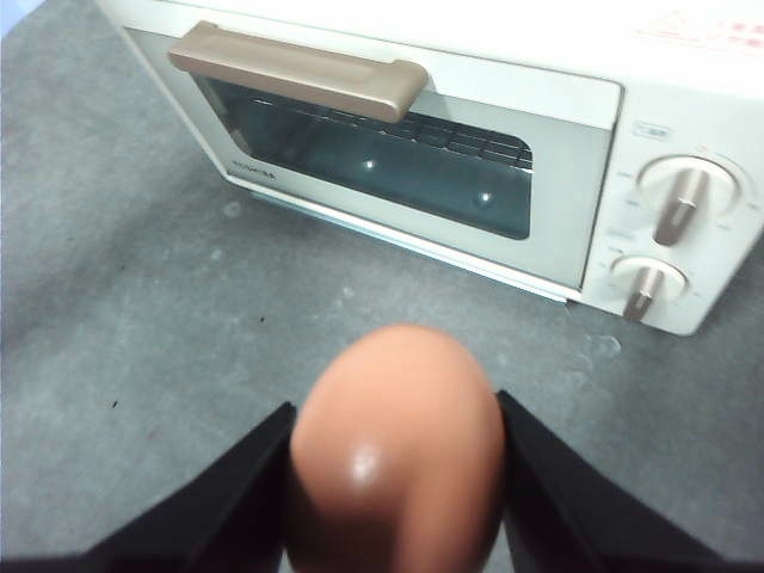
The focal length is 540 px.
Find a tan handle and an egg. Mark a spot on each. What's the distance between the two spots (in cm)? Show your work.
Tan handle: pixel (351, 84), depth ≈ 23.3 cm
Egg: pixel (396, 444), depth ≈ 8.5 cm
Difference across the image ≈ 11.4 cm
Depth difference = 23.3 − 8.5 = 14.8 cm
Total distance = √(difference across the image² + depth difference²) = √(11.4² + 14.8²) = 18.7 cm
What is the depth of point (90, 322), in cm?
43.9
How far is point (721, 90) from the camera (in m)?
0.18
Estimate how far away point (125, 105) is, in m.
0.57
